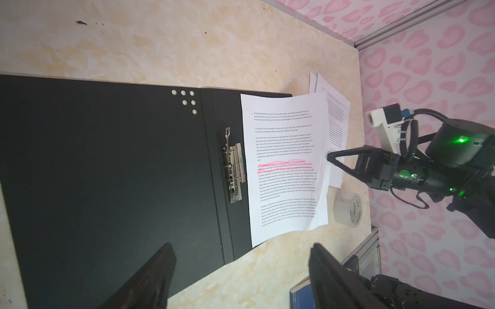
1. To make the metal spine clip bump the black folder by a sideways shove, should the shove go rightward or leftward, as the camera sees it?
leftward
2. Knock the metal spine clip into the black folder: which way does the black folder go on camera, right or left?
left
